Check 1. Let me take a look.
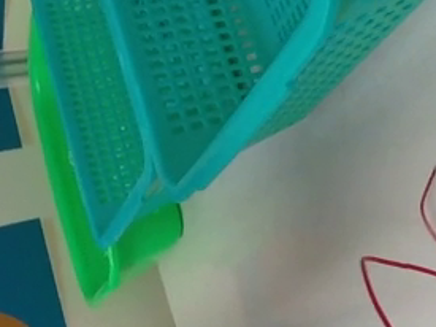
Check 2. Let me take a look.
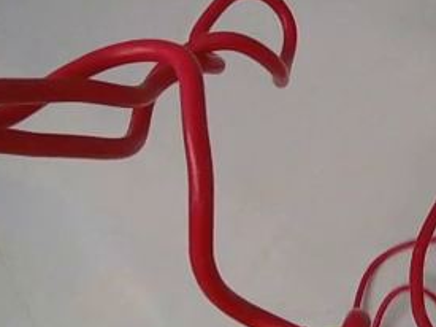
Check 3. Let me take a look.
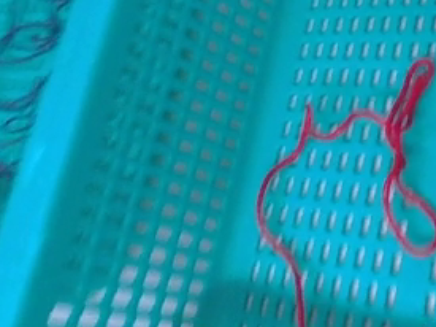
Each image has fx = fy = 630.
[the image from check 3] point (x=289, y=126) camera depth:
32.9 centimetres
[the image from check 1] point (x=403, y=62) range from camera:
34.0 centimetres
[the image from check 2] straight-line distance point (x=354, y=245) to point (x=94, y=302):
10.8 centimetres
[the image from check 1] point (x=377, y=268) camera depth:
40.2 centimetres
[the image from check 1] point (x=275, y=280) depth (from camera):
55.0 centimetres
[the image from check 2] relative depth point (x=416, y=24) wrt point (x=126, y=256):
-4.2 centimetres
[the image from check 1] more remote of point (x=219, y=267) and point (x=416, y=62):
point (x=219, y=267)
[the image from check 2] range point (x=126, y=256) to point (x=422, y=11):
14.0 centimetres
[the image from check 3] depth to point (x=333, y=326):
28.4 centimetres
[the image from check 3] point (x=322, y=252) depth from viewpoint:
29.8 centimetres
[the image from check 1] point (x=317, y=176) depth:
45.0 centimetres
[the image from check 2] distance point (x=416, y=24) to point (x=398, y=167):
5.2 centimetres
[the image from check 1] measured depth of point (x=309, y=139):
44.9 centimetres
